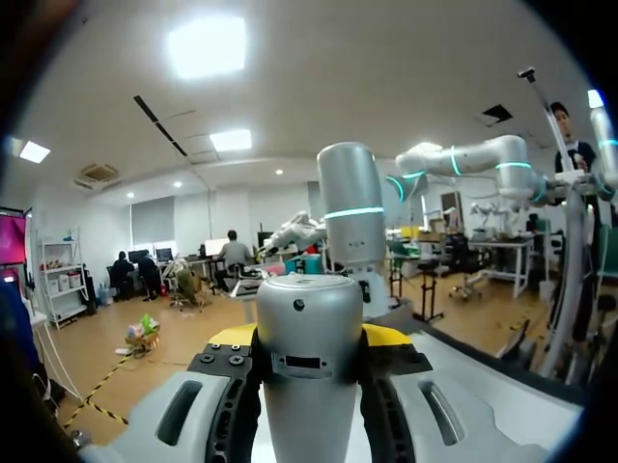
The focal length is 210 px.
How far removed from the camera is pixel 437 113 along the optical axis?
2126mm

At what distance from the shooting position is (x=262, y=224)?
4.60 meters

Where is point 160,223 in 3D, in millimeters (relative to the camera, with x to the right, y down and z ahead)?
(-3858, -389, 4087)

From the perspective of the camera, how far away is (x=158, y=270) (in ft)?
12.18

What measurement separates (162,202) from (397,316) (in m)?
5.48

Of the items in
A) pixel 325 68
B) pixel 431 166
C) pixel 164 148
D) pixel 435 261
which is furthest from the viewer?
pixel 164 148

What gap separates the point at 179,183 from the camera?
3.69 meters

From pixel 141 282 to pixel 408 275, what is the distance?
19.748ft

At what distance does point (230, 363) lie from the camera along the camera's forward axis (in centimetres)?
6.4

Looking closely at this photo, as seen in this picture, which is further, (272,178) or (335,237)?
(272,178)

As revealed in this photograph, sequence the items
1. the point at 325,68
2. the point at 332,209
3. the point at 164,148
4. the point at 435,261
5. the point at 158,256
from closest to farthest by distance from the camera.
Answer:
the point at 332,209
the point at 325,68
the point at 435,261
the point at 164,148
the point at 158,256

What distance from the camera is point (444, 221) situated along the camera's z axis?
11.461 ft

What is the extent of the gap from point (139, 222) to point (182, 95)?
13.838ft

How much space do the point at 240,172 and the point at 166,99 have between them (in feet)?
8.50

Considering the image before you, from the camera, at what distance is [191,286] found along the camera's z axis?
9.552 feet

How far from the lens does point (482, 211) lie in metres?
2.58

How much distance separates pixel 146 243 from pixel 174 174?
225.2 cm

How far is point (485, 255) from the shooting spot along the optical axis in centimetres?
273.8

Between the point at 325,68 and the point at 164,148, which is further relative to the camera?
the point at 164,148

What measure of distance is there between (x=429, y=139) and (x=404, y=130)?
0.67 metres

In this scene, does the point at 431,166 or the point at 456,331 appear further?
the point at 456,331

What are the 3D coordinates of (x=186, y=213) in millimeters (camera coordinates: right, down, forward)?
(-3089, -610, 4258)

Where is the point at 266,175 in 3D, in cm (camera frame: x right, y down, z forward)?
(-105.4, -142.9, 434.9)
